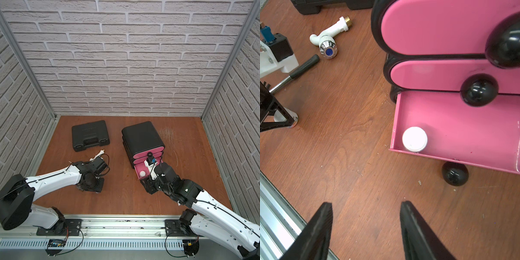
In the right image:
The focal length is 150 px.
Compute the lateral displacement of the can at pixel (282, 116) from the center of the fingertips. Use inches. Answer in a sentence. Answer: The off-center distance of the can at pixel (282, 116) from the gripper centerline is 6.8in to the left.
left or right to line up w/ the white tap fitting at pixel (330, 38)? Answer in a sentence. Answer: With respect to the fingers, the white tap fitting at pixel (330, 38) is located on the left.
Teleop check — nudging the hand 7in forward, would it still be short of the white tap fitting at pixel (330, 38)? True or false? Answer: true
